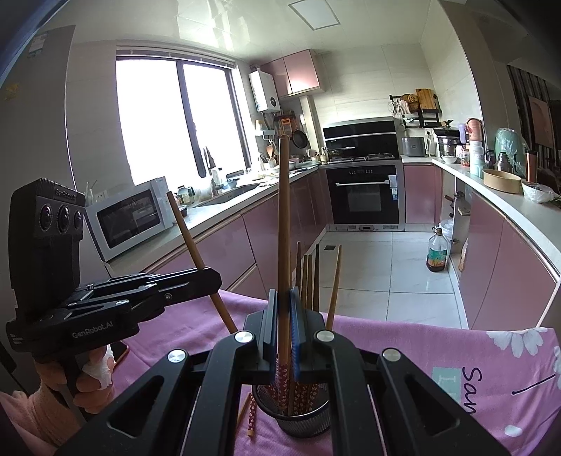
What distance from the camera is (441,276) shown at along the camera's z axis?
1288mm

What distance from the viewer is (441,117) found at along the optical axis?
1651mm

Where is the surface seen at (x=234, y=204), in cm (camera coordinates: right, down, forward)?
(-24.5, -19.6, 108.5)

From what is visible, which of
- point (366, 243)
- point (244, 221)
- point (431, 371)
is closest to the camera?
point (431, 371)

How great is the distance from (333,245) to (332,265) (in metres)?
0.374

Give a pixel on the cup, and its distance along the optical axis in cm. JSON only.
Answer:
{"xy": [305, 417], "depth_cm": 13.9}

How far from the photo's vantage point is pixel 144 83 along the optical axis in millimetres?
1056

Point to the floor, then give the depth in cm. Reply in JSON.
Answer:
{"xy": [386, 267], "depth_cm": 160.8}

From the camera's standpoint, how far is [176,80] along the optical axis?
131.5 centimetres

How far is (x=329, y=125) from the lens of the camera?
2316mm

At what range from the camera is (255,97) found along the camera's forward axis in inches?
81.01

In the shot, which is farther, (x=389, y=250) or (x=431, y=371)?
(x=389, y=250)

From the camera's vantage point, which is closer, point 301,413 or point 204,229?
point 301,413

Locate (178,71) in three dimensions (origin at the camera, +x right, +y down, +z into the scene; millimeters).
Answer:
(-914, -1518, 1289)

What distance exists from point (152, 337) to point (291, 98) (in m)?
2.864

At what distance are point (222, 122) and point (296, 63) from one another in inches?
47.55

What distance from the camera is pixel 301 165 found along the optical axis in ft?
7.228

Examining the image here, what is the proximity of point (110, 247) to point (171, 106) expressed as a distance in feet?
4.375

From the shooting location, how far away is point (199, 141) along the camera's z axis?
5.488 feet
